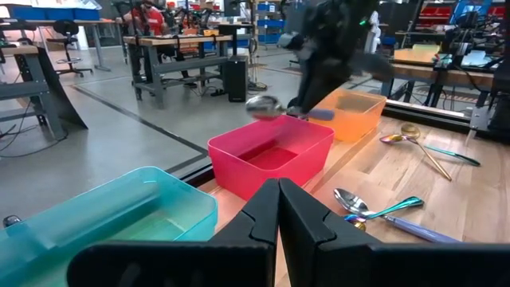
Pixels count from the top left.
How far left/right must the TCP travel to sit in line with the teal bin at <144, 207> in centimetres? Count right as positive.
-14.6
remaining gripper advance to the teal bin at <144, 207> in centimetres?
16.9
